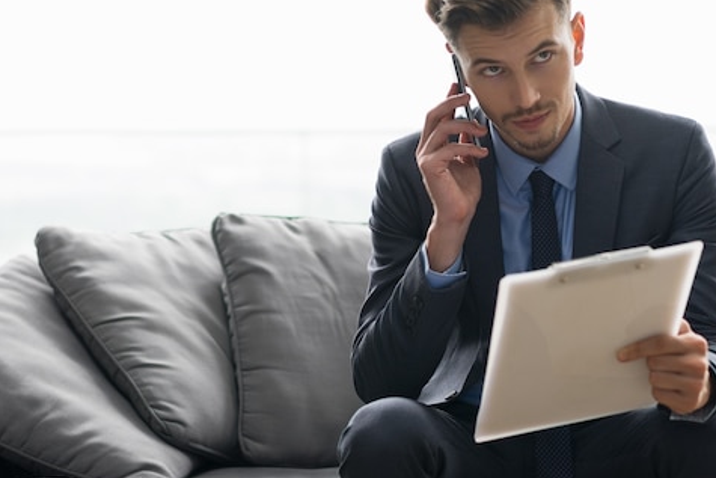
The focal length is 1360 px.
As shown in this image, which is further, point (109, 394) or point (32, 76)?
point (32, 76)

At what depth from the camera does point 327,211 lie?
5.54 m

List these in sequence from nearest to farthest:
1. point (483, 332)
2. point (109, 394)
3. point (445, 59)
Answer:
point (483, 332) < point (109, 394) < point (445, 59)

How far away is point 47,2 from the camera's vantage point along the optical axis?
655 cm

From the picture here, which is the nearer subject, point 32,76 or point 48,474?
point 48,474

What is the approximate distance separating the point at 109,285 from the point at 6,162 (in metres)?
2.98

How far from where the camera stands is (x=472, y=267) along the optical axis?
2.30 meters

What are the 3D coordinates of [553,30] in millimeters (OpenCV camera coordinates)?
(315, -334, 2180)

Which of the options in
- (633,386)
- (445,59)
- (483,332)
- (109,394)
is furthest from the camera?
(445,59)

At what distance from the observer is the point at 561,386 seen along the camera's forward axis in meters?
1.90

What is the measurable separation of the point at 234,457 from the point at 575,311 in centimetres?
121

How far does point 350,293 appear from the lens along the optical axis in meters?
2.97

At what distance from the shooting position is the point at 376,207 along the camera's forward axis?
7.96ft

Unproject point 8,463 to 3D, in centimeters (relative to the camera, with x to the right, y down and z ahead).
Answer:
(-65, 42, 256)

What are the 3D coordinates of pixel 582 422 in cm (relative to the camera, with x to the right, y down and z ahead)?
(37, 30, 225)

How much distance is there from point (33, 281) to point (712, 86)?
4719 mm

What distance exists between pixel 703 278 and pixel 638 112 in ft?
1.10

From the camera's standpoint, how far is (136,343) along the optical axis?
278 centimetres

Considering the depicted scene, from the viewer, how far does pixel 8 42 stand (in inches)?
262

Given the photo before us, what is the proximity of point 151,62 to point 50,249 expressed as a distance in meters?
4.02

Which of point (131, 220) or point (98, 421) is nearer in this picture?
point (98, 421)

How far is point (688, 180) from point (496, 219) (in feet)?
1.07

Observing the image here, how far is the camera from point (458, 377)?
2.28 m
